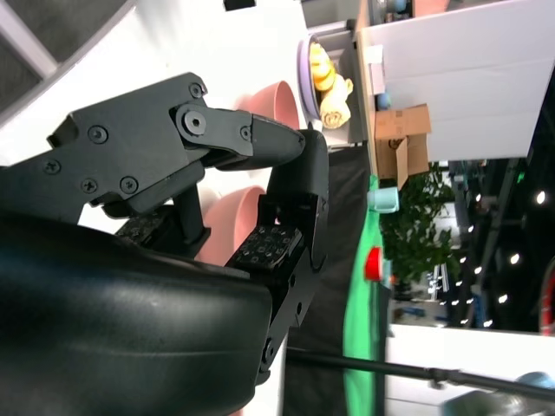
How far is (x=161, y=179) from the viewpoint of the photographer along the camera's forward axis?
85 mm

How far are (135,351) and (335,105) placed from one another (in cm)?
75.4

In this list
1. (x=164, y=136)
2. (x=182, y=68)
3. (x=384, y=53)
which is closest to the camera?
(x=164, y=136)

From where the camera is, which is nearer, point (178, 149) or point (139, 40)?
point (178, 149)

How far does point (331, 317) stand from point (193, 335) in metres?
0.831

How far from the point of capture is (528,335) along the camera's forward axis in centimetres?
167.5

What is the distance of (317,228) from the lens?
0.134 meters

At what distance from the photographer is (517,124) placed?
2.178 m

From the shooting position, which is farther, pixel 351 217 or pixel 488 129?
pixel 488 129

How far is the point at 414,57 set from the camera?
77.80 inches

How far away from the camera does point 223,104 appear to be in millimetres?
420

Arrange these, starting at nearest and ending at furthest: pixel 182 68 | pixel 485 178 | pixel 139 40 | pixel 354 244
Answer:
pixel 139 40
pixel 182 68
pixel 354 244
pixel 485 178

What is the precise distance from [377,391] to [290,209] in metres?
1.142

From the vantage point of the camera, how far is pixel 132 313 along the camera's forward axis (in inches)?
2.39

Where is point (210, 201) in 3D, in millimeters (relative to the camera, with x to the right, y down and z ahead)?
(-78, -10, 384)

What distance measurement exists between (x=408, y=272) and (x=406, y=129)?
7.018 ft

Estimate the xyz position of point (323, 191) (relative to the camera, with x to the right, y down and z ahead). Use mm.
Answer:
(18, -7, 139)

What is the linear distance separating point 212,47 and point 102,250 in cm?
38.9

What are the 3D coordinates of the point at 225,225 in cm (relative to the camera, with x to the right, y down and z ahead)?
(-5.1, 1.5, 32.5)

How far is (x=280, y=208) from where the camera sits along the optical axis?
14.3 centimetres

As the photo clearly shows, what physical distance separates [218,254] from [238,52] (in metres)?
0.293

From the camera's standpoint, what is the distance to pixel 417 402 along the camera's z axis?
1.569 metres

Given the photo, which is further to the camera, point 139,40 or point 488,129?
point 488,129
